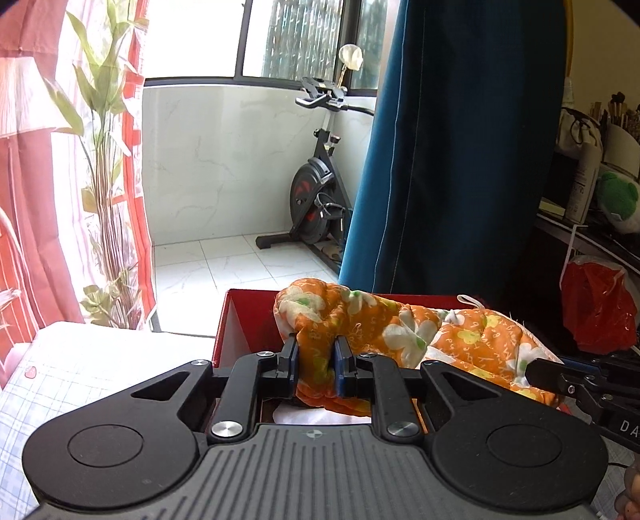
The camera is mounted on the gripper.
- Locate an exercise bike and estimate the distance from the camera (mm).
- (320, 200), 1289 mm
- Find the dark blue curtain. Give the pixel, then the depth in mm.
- (460, 160), 346 mm
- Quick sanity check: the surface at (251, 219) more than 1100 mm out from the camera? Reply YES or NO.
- YES
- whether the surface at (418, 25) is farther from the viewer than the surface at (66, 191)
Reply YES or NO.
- NO
